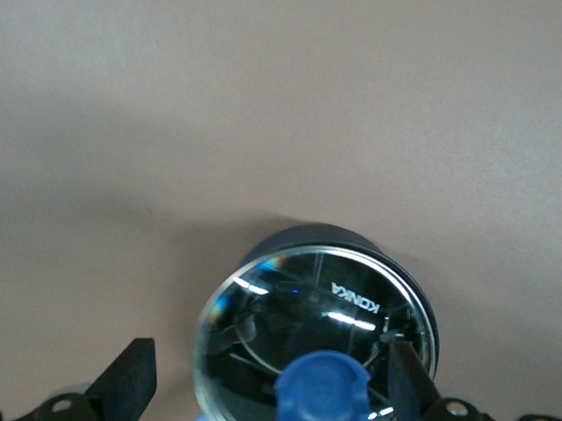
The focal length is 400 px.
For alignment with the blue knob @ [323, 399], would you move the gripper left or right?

right

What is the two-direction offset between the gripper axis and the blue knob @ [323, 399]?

right 2.5 cm / down 5.4 cm

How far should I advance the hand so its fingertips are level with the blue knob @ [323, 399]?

6.6 cm

